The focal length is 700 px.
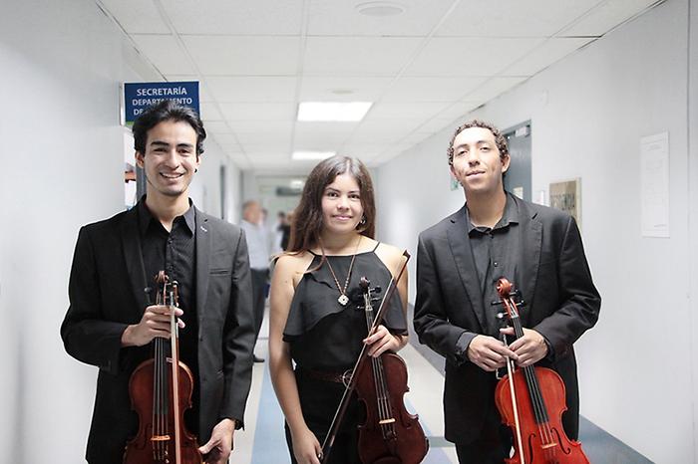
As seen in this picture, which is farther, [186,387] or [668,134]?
[668,134]

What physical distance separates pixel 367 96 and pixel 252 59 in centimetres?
160

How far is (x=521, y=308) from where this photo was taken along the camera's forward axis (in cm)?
200

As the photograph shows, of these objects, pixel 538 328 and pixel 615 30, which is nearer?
pixel 538 328

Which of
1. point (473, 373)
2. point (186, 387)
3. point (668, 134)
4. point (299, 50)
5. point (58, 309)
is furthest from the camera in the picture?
point (299, 50)

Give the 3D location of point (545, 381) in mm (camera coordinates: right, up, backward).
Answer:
(522, -398, -1857)

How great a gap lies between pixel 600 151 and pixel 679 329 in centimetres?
120

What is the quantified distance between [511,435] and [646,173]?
6.41ft

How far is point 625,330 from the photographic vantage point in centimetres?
372

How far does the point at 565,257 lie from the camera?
2.01 meters

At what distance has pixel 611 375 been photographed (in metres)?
3.90

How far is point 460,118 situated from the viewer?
7.02m

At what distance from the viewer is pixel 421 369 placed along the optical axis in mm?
5844

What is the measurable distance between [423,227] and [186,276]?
24.4 feet

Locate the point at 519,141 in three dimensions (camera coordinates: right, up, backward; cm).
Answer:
(133, 70, -546)

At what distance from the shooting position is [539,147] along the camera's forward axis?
4.97 meters

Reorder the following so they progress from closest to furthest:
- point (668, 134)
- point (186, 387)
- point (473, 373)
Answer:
1. point (186, 387)
2. point (473, 373)
3. point (668, 134)

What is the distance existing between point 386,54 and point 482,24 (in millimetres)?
796

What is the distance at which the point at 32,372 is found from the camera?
7.51ft

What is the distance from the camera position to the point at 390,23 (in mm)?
3576

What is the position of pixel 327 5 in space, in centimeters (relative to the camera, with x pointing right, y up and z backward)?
(-10, 105, -325)

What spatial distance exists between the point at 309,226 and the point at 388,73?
2.96 metres

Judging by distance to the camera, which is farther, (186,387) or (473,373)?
(473,373)
